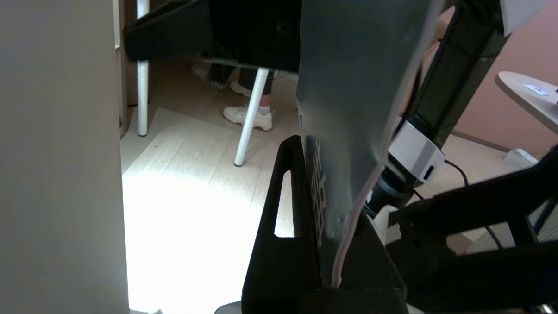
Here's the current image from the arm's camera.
**Can you tell how far the spot at pixel column 398, row 219 is from the camera?**
The distance between the lens and the spot at pixel column 398, row 219 is 28.2 cm.

**Tell me the distance from the camera to the spot at pixel column 50, row 41.**
Relative to the camera, the spot at pixel column 50, row 41 sits at a depth of 28.9 cm.

**Checking: how far is the spot at pixel column 182, row 291 from the spot at pixel column 398, row 219?**
The straight-line distance between the spot at pixel column 182, row 291 and the spot at pixel column 398, row 219 is 85.4 cm.

**If I'm looking through this camera, how far away is the spot at pixel column 473, row 141?**
From the viewpoint of this photo, the spot at pixel column 473, row 141 is 237.5 cm away.

**how far the spot at pixel column 233, row 216 from the spot at pixel column 473, row 141**
Measured point to point, the spot at pixel column 233, row 216 and the spot at pixel column 473, row 141 are 210.6 cm apart.

